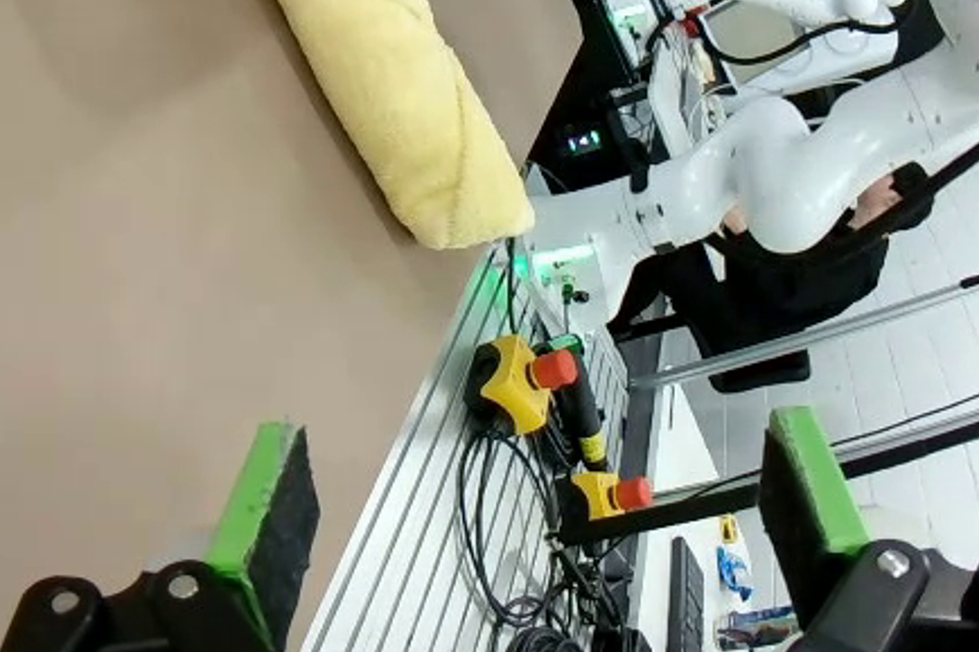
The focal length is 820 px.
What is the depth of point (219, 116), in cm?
37.8
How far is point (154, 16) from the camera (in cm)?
35.3
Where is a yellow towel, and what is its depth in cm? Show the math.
Position in the image: (398, 73)
Opposite edges: (336, 116), (456, 54)
Size in pixels = √((456 − 336)² + (116 − 54)²) = 135 px
True size ≈ 8.0 cm
Distance from the camera = focal length × true size ÷ size in pixels = 820 × 8.0 ÷ 135 = 48.6 cm
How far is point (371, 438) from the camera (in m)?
0.410
